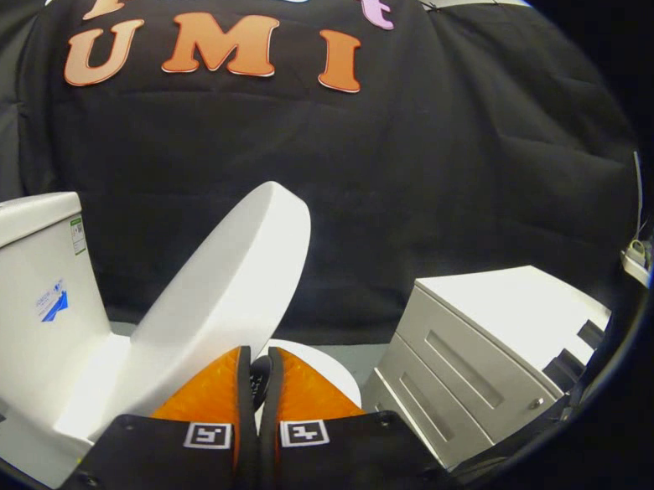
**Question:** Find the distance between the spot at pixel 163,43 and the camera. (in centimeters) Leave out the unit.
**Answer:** 59.8

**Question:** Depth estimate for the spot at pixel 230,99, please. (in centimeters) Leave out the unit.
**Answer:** 79.7

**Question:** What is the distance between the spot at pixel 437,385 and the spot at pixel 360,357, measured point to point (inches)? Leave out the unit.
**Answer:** 37.6

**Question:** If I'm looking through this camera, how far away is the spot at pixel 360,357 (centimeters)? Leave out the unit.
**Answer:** 129.2

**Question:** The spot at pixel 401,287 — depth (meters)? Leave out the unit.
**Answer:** 1.341

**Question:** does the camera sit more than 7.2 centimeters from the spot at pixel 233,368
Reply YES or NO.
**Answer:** YES

